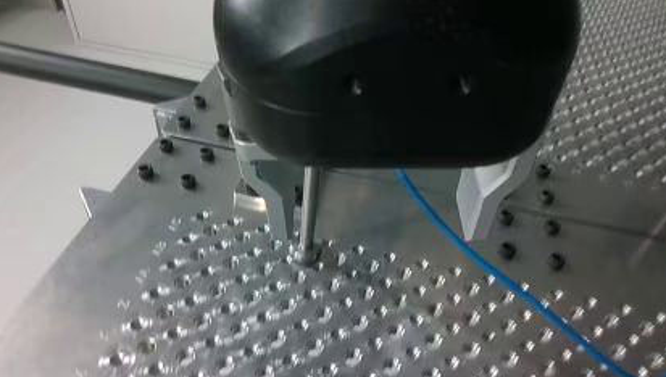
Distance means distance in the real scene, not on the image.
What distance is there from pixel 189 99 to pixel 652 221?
359 millimetres

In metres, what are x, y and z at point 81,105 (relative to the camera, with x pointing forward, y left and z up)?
(1.573, 0.794, 0.262)

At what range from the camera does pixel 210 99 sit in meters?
0.406

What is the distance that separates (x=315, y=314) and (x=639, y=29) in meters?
0.572

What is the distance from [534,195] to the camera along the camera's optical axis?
352mm

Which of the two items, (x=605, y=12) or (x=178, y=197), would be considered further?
(x=605, y=12)

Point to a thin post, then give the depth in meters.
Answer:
[307, 211], 0.267 meters

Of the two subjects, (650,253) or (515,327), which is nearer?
(515,327)

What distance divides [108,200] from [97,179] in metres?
1.164

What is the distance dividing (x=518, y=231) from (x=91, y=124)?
4.860 ft

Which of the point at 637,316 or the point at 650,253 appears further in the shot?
the point at 650,253

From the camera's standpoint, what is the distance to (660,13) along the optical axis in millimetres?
644

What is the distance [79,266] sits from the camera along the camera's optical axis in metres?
0.274

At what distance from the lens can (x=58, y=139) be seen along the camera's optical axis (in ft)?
4.776

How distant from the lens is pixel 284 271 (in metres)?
0.283

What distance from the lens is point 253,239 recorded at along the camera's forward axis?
0.300 meters

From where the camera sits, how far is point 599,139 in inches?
16.29

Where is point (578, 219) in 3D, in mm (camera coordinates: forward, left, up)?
(337, -169, -22)
